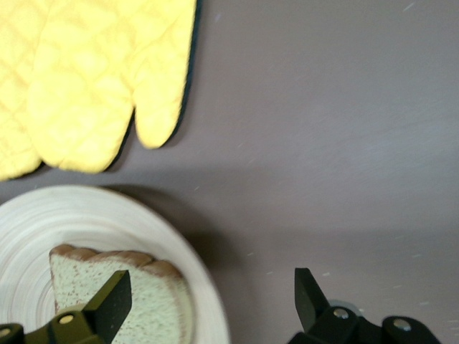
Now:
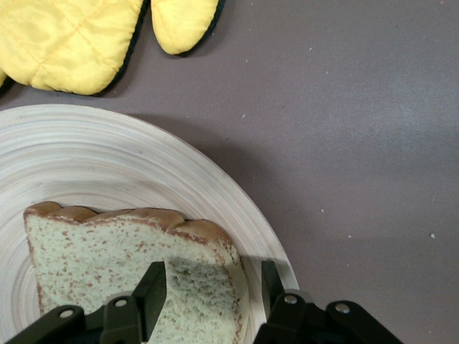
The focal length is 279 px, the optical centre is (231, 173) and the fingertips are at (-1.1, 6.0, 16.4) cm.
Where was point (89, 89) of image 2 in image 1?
[95, 171]
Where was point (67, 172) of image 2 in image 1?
[78, 225]
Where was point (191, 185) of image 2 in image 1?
[155, 238]
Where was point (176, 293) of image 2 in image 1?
[144, 309]
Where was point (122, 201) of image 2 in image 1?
[113, 245]
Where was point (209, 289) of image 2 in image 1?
[164, 307]
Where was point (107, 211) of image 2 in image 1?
[103, 252]
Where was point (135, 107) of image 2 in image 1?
[126, 180]
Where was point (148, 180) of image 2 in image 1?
[129, 233]
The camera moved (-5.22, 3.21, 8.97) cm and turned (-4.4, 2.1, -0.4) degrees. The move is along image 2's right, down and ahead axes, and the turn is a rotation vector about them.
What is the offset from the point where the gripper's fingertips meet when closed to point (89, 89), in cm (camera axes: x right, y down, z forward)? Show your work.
Match in image 1: (95, 171)
Lens distortion: small
Without the rotation = (95, 171) rotated by (4.4, -2.1, 0.4) degrees = (82, 148)
Shift in y = 148 − 89 = 59 px
Pixels from centre = 148 − 173 = -25 px
Depth = (focal length × move down − pixels from centre × move ahead) ÷ shift = (279 × 3.21 − (-25) × 8.97) ÷ 59 = (895.59 − (-224.25)) ÷ 59 = 1119.84 ÷ 59 = 19.0 cm
Right of the camera = (x − centre x) × depth ÷ focal length = (89 − 231) × 19.0 ÷ 279 = -9.7 cm
Down from the camera = (y − centre y) × depth ÷ focal length = (89 − 173) × 19.0 ÷ 279 = -5.7 cm
Offset = (right, down, depth) − fingertips = (-9.7, -5.7, 19.0) − (-1.1, 6.0, 16.4) = (-8.6, -11.7, 2.6) cm
Would closing now pinch that exact spot? no
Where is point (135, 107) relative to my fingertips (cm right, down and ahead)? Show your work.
Match in image 1: (126, 180)
Lens distortion: small
Without the rotation = (126, 180) rotated by (4.4, -2.1, 0.4) degrees = (114, 158)
Shift in y = 158 − 107 = 51 px
Pixels from centre = 158 − 173 = -15 px
Depth = (focal length × move down − pixels from centre × move ahead) ÷ shift = (279 × 3.21 − (-15) × 8.97) ÷ 51 = (895.59 − (-134.55)) ÷ 51 = 1030.14 ÷ 51 = 20.2 cm
Right of the camera = (x − centre x) × depth ÷ focal length = (135 − 231) × 20.2 ÷ 279 = -7.0 cm
Down from the camera = (y − centre y) × depth ÷ focal length = (107 − 173) × 20.2 ÷ 279 = -4.8 cm
Offset = (right, down, depth) − fingertips = (-7.0, -4.8, 20.2) − (-1.1, 6.0, 16.4) = (-5.9, -10.8, 3.8) cm
Would closing now pinch that exact spot? no
